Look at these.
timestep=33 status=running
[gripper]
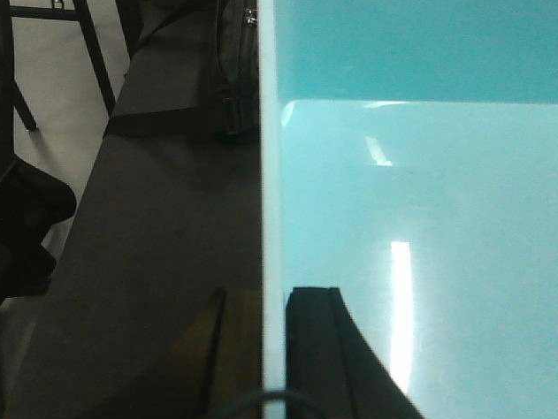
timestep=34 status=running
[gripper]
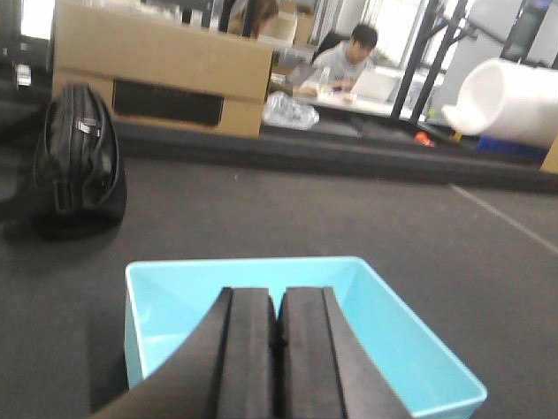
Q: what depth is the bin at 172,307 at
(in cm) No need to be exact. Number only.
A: 52
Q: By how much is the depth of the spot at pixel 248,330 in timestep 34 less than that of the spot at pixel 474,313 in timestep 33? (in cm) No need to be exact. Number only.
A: 9
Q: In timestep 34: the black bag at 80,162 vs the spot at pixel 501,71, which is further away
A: spot at pixel 501,71
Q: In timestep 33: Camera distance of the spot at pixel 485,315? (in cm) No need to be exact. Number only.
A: 18
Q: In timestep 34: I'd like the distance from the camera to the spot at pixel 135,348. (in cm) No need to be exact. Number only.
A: 40
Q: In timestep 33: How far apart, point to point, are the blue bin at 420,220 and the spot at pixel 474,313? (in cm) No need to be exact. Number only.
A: 4
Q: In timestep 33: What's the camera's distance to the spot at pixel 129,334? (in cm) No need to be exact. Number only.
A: 46
